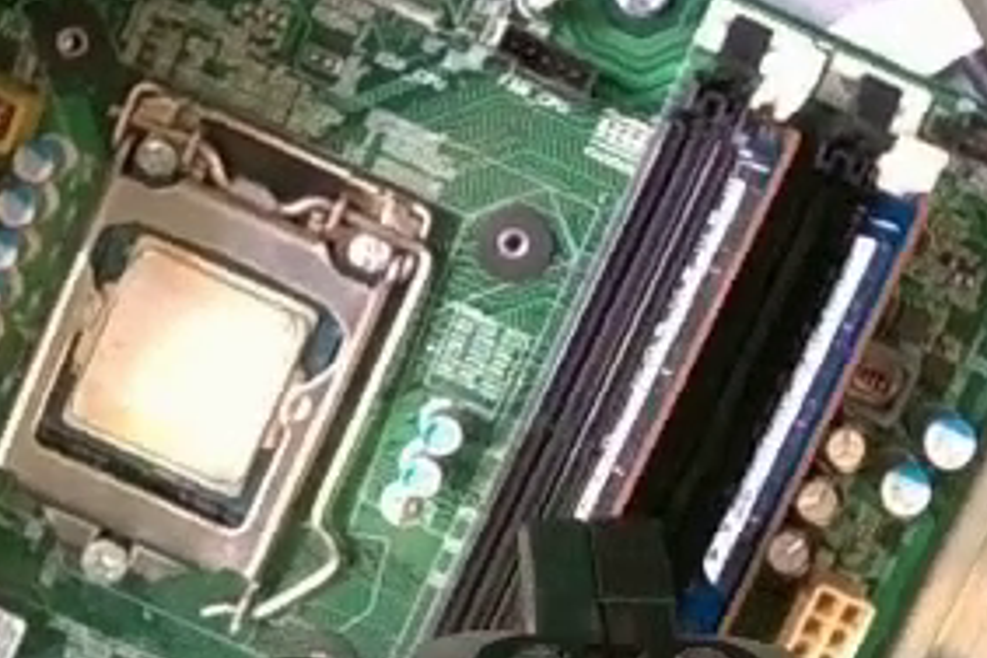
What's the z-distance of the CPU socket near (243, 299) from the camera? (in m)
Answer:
~0.211 meters
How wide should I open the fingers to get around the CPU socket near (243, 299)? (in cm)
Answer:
~5.0 centimeters
